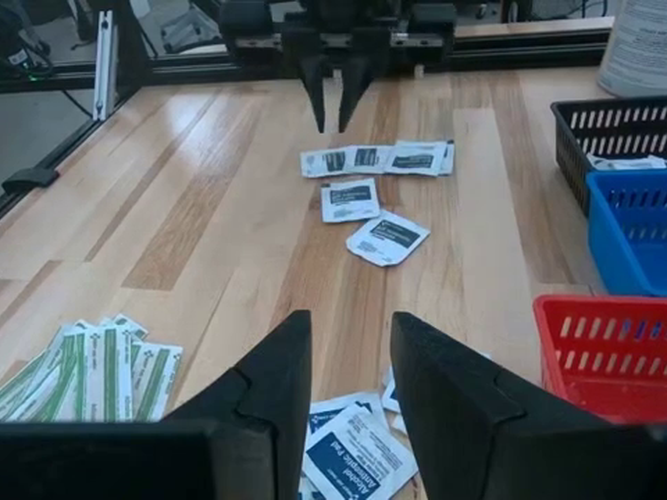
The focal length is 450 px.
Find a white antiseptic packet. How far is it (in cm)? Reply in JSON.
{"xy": [350, 202], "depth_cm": 40.3}
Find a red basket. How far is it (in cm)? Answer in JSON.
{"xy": [646, 356], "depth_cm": 23.4}
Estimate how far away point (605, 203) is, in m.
0.276
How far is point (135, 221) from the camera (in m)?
0.426
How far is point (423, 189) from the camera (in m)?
0.405
